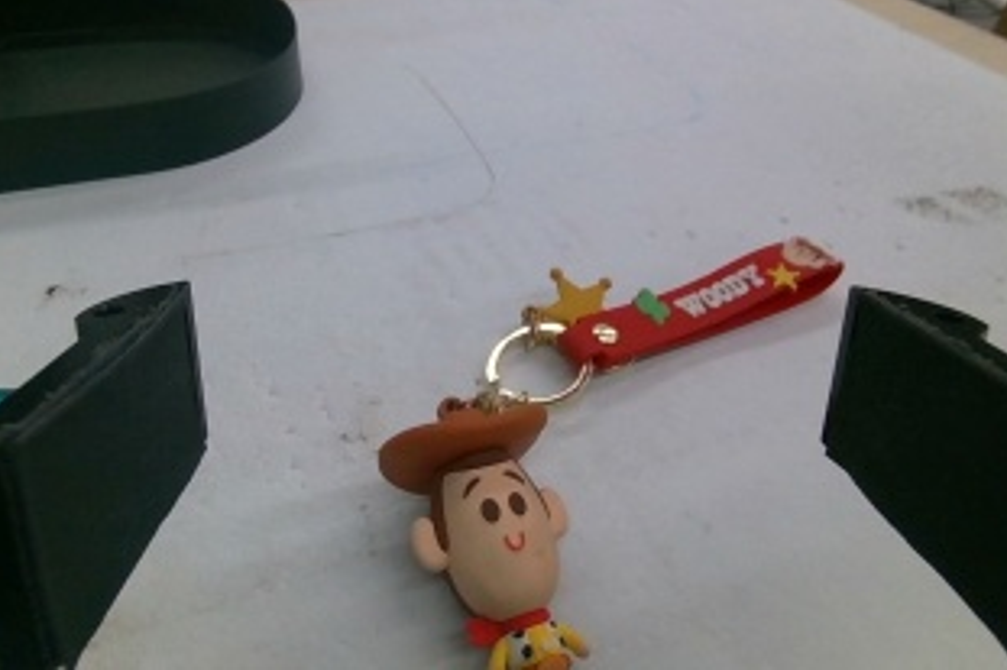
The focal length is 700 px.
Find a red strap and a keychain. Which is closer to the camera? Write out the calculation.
Red strap: pixel (778, 273), depth ≈ 22.4 cm
Keychain: pixel (487, 532), depth ≈ 14.0 cm
Compare the depths: 14.0 < 22.4
Answer: keychain
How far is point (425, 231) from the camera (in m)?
0.258
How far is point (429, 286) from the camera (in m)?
0.235
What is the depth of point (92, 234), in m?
0.248
